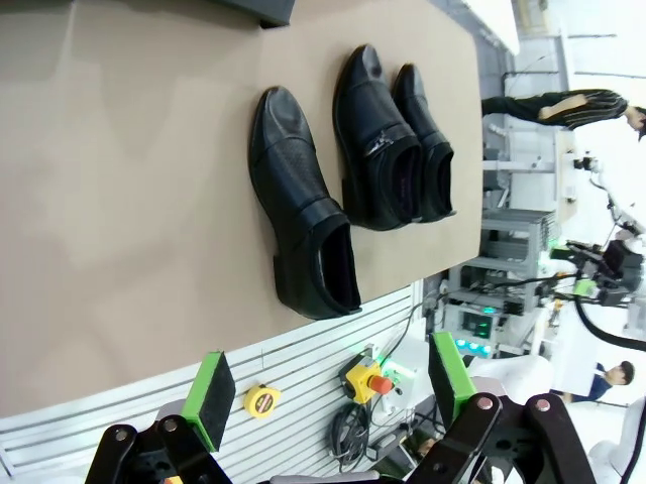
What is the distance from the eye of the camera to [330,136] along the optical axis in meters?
0.49

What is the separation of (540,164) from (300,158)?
7.258 feet

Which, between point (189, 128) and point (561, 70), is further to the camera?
point (561, 70)

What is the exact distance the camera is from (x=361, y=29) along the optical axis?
50.4 centimetres

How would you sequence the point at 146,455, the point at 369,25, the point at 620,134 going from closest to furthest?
the point at 146,455 → the point at 369,25 → the point at 620,134

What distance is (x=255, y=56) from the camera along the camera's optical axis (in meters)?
0.39

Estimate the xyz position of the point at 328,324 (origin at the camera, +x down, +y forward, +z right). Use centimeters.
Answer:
(15.5, 73.5, 0.7)

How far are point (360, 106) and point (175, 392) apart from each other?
0.50 meters

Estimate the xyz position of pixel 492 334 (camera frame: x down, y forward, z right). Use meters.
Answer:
(0.672, 2.608, 1.300)

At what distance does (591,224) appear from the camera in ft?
8.60

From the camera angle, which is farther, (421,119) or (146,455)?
(421,119)

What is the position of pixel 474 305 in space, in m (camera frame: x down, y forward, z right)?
(0.445, 2.687, 1.170)

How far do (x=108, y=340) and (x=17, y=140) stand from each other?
0.21 metres

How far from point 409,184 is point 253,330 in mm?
286

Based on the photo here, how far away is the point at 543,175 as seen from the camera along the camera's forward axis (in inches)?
125.93

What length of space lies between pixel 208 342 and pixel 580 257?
0.59 meters

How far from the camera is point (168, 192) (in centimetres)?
33.9

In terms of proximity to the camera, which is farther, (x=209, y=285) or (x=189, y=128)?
(x=209, y=285)

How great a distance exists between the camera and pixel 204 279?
0.38m

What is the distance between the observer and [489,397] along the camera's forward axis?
0.324 feet

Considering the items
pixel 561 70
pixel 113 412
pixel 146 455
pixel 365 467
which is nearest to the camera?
pixel 146 455

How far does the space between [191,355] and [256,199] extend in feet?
0.63

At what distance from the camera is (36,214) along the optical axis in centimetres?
24.7
